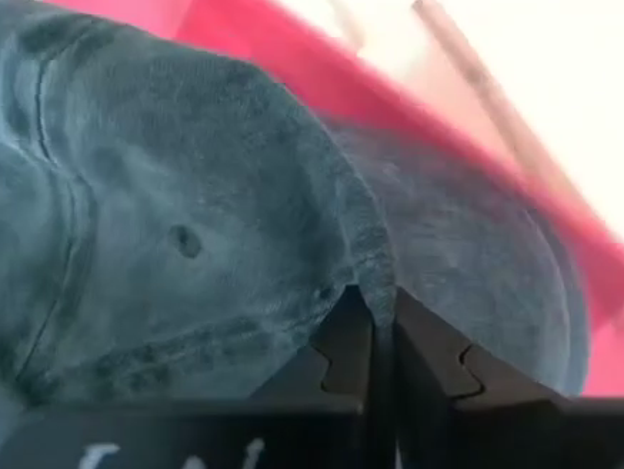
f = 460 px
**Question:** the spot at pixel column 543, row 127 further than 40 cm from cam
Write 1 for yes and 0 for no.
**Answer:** 0

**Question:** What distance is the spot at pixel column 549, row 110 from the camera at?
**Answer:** approximately 18.1 cm

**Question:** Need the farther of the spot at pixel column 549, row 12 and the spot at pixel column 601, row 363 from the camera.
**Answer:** the spot at pixel column 601, row 363

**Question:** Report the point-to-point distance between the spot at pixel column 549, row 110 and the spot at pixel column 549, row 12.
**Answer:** approximately 3.7 cm

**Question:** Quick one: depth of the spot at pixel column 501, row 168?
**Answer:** approximately 19.2 cm

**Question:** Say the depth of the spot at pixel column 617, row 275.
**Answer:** approximately 19.0 cm

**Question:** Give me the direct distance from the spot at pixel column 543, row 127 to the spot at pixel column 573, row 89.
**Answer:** approximately 1.8 cm

